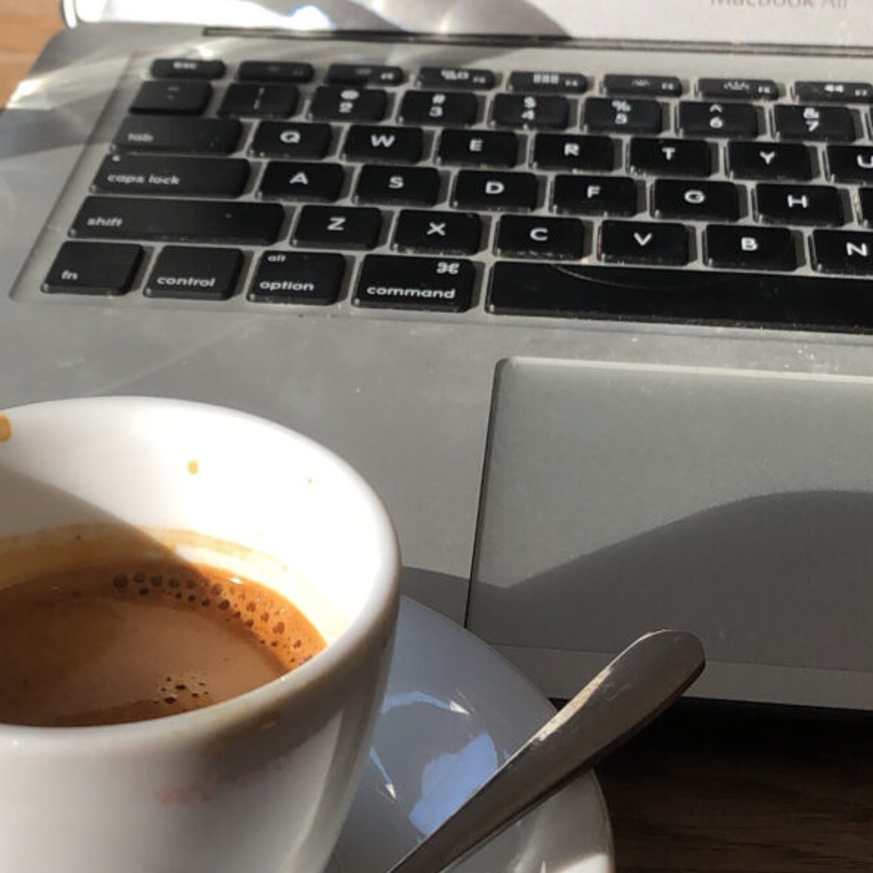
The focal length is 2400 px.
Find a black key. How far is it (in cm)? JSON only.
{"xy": [179, 220], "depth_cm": 42.5}
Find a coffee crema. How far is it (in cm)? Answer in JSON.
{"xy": [102, 645], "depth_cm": 32.2}
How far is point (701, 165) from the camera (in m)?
0.436
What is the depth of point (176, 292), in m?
0.408
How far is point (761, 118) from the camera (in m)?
0.452
